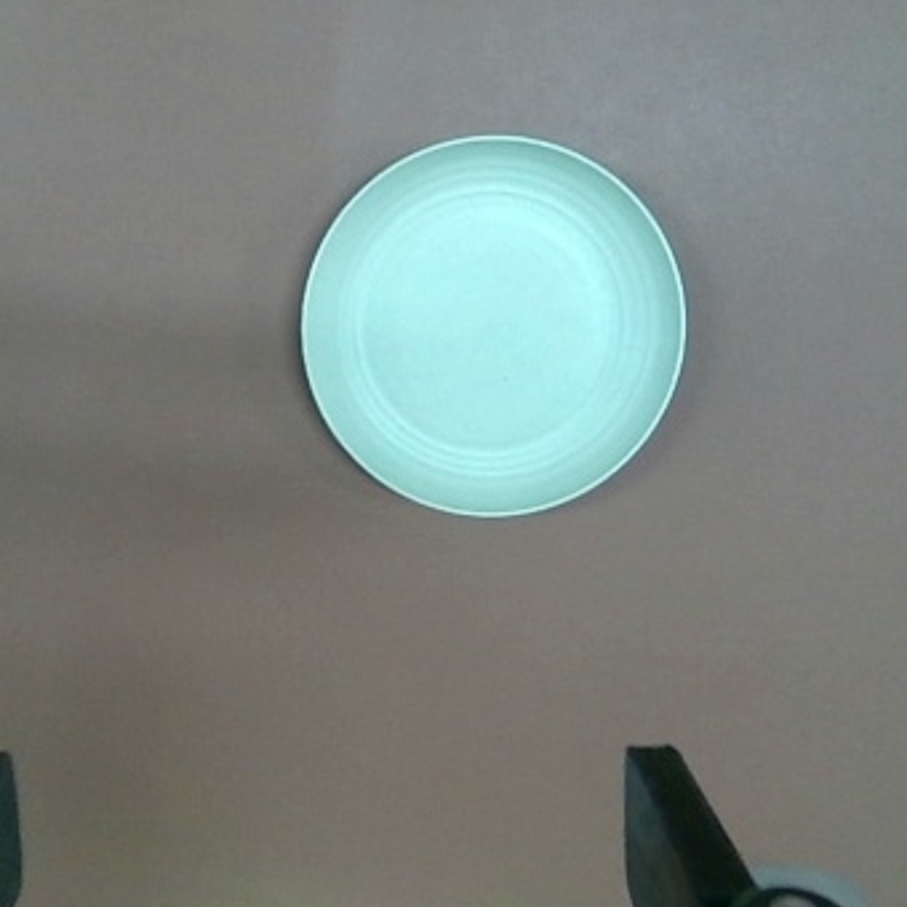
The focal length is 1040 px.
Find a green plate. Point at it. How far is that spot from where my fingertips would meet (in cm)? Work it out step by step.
Where the fingertips would meet: pixel (322, 767), depth ~ 16.4 cm
Green plate: pixel (494, 329), depth ~ 62.0 cm
Forward = object depth - fingertip depth = 62.0 - 16.4 = 45.6 cm
Right of the fingertips ~ 7.3 cm
Down from the fingertips ~ -9.7 cm
Straight-line distance = sqrt(forward**2 + right**2 + down**2) = sqrt(45.6**2 + 7.3**2 + (-9.7)**2) = 47.2 cm
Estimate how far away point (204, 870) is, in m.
0.703
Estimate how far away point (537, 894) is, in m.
0.695
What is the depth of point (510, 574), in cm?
65.3
